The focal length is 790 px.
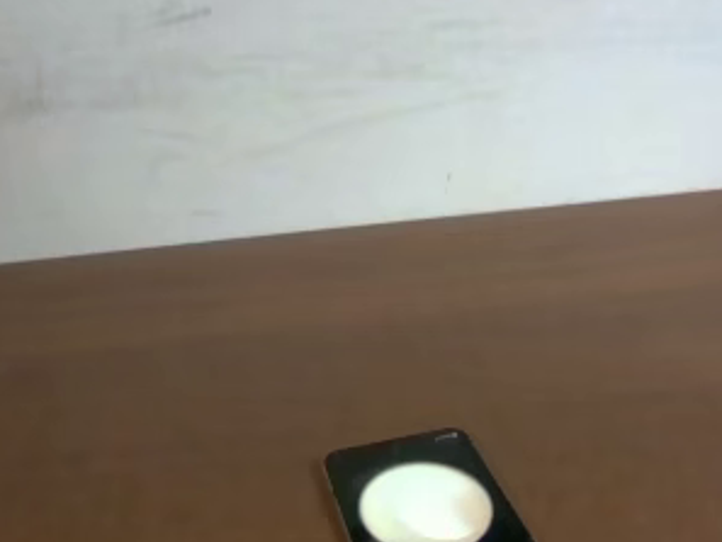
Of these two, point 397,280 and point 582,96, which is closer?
point 397,280

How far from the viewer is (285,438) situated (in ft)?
1.296

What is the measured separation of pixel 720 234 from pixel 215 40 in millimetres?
379

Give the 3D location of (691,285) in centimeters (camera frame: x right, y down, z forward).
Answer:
(20.6, 1.0, 51.6)

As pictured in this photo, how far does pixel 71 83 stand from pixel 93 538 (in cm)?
34.6

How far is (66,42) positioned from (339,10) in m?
0.190

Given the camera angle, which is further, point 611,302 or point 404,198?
point 404,198

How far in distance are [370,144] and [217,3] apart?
14.8 cm

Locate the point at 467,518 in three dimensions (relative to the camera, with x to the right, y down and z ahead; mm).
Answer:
(45, 105, 333)

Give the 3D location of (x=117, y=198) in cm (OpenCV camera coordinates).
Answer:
(-18.6, -5.6, 59.5)

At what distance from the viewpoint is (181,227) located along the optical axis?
2.005 ft

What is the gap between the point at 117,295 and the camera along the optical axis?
1.799 ft

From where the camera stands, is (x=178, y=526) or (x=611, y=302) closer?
(x=178, y=526)

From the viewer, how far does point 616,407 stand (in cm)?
40.7

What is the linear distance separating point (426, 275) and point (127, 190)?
0.770 ft

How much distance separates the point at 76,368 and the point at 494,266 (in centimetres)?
28.6

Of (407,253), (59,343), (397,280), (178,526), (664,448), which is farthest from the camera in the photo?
(407,253)

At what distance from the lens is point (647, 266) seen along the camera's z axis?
1.781 feet

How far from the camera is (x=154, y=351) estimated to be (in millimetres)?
478

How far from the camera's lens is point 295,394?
0.428 m

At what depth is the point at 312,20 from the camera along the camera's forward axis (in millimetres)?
560

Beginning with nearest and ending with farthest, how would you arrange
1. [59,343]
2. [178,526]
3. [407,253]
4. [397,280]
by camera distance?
1. [178,526]
2. [59,343]
3. [397,280]
4. [407,253]

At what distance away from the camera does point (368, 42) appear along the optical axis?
57.1cm
